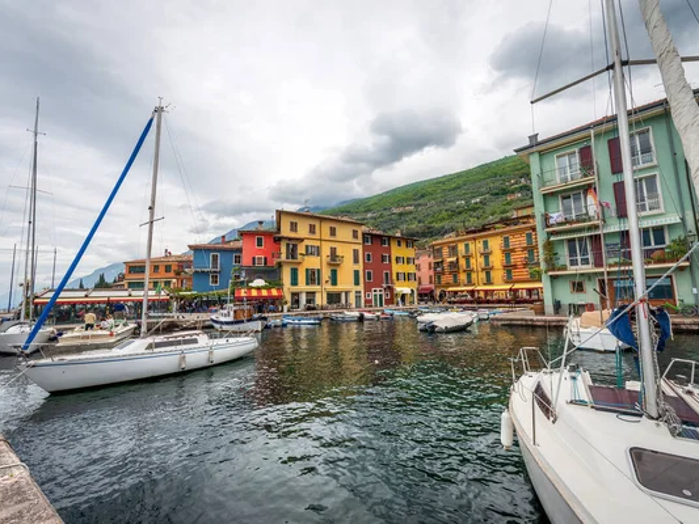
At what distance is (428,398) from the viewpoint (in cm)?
954

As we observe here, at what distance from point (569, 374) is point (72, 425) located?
12292 mm

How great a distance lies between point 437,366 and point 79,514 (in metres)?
11.6

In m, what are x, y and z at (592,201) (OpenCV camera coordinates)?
(13.30, -3.31, 16.95)

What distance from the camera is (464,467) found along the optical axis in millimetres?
5872

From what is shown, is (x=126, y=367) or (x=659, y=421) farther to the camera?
(x=126, y=367)

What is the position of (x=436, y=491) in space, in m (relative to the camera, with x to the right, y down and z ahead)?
(1.44, 3.83, 5.23)

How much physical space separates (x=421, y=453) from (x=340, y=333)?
1904 centimetres

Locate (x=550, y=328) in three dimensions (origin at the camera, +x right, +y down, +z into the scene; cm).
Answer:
(1447, 480, 2239)

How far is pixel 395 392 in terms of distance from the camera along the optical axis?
33.8ft

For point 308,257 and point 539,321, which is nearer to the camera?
point 539,321

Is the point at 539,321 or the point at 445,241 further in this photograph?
the point at 445,241

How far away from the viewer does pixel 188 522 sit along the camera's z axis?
494cm

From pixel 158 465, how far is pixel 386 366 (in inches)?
364

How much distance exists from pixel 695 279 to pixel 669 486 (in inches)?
1044

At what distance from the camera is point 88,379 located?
11563 mm

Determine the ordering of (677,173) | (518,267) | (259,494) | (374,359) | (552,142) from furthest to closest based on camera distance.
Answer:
1. (518,267)
2. (552,142)
3. (677,173)
4. (374,359)
5. (259,494)

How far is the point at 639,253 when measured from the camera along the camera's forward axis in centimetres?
441

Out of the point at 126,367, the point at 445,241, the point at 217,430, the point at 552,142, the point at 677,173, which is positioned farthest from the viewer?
the point at 445,241

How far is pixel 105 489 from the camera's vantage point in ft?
19.3

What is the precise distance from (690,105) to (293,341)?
2146 centimetres

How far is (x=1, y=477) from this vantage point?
132 inches

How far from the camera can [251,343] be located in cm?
1656
